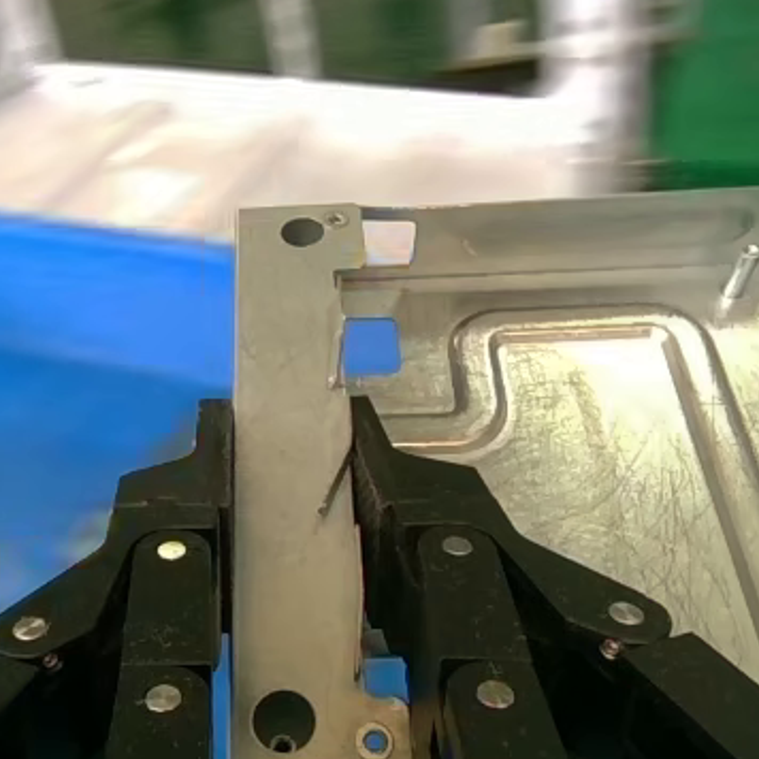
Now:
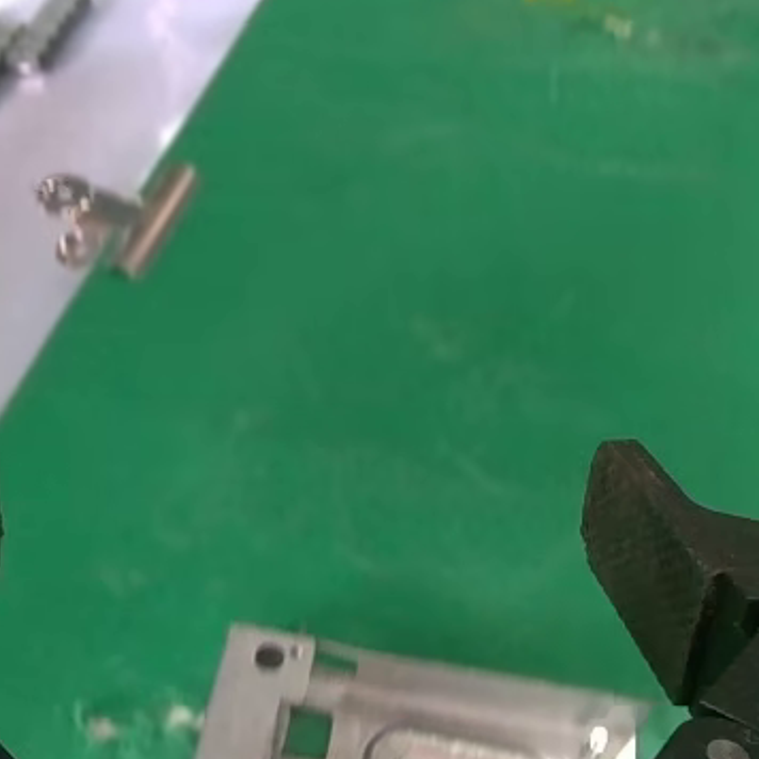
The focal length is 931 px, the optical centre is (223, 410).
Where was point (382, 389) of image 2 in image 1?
out of view
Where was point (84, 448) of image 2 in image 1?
out of view
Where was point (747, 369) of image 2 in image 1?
out of view
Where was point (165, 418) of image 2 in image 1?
out of view
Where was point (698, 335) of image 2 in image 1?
out of view
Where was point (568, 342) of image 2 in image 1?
out of view
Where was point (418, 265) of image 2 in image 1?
out of view
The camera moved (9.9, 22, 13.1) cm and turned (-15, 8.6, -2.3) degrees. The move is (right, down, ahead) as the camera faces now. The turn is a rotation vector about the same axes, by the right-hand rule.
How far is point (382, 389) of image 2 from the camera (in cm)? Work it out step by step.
Same point in image 1: out of view, so can't triangulate
Depth by eye ≈ 32.8 cm
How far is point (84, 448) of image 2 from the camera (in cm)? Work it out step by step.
Same point in image 1: out of view, so can't triangulate
Depth by eye ≈ 32.0 cm
